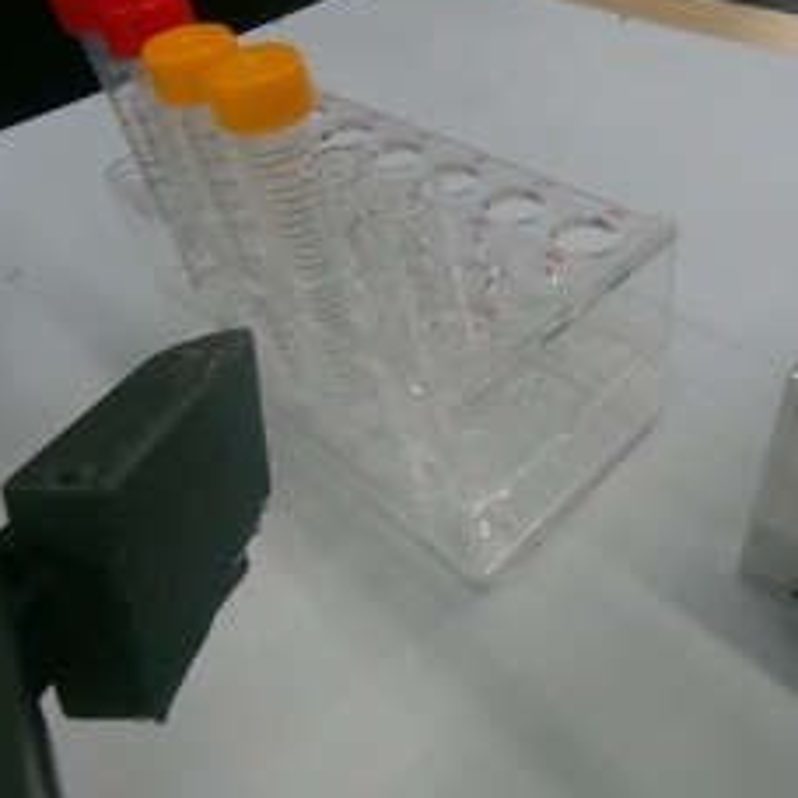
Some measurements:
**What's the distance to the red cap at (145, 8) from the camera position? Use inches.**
The range from the camera to the red cap at (145, 8) is 6.8 inches.

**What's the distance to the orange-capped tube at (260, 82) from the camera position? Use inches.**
The range from the camera to the orange-capped tube at (260, 82) is 5.9 inches.

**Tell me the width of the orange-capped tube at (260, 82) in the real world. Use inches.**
Measured across, the orange-capped tube at (260, 82) comes to 0.7 inches.

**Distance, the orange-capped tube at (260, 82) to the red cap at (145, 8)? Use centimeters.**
As the crow flies, the orange-capped tube at (260, 82) to the red cap at (145, 8) is 4.9 centimeters.

